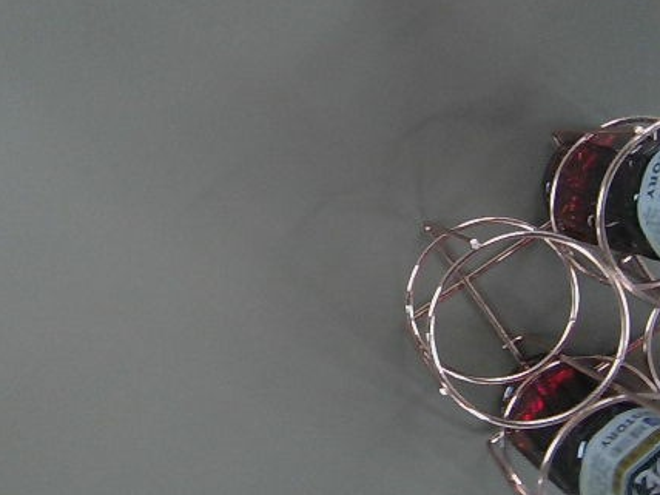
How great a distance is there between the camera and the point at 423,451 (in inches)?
17.25

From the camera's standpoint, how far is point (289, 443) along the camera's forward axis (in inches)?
17.15

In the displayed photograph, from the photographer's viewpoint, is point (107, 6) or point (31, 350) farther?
point (31, 350)

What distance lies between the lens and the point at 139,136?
0.41 metres

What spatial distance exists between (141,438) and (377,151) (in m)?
0.22

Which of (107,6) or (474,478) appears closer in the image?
(107,6)

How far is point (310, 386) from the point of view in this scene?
1.414 ft

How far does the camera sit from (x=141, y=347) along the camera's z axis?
0.43 meters

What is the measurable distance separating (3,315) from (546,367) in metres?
0.32

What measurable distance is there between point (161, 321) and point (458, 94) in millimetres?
217

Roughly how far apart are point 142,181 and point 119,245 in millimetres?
41

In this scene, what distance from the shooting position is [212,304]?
0.42 meters

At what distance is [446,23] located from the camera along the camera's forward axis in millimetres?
404

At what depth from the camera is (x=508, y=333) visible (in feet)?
1.41

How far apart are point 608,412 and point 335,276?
6.17 inches

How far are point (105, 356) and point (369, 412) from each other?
0.16 meters

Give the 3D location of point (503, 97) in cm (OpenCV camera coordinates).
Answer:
(9.7, -8.5, 41.1)

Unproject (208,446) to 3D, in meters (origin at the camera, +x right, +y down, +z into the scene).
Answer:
(-0.073, 0.120, 0.435)

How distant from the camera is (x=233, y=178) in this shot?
413 millimetres

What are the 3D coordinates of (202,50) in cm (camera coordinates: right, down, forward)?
(-7.3, -11.3, 40.2)
